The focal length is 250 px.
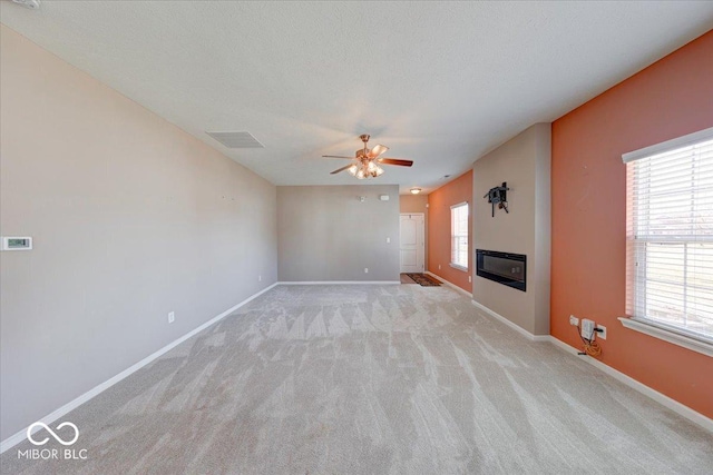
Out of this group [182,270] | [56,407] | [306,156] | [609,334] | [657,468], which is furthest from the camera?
[306,156]

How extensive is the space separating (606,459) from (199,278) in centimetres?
426

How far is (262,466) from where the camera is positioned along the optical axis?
58.3 inches

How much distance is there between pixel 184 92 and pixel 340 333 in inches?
125

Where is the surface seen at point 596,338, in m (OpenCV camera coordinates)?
(2.39, 1.01, 2.54)

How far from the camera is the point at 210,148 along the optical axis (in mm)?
3760

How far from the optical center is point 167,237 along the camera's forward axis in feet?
9.73

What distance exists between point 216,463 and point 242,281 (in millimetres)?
3647

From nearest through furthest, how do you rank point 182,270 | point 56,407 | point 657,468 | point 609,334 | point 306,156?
1. point 657,468
2. point 56,407
3. point 609,334
4. point 182,270
5. point 306,156

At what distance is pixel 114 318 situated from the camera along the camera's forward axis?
7.61ft

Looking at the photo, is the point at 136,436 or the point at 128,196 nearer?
the point at 136,436

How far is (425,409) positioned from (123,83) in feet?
12.2

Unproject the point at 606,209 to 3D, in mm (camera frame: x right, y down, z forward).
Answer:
(2395, -267, 2439)

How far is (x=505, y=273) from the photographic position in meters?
3.78

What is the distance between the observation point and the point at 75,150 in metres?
2.01

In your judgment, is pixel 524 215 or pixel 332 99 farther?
pixel 524 215

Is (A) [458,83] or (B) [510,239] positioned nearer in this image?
(A) [458,83]

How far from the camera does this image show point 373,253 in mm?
6785

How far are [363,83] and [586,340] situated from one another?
132 inches

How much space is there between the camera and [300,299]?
5234 millimetres

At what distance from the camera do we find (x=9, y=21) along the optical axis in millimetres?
1589

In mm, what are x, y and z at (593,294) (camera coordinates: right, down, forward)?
(2401, 576, 2584)

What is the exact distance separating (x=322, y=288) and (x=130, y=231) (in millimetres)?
4240
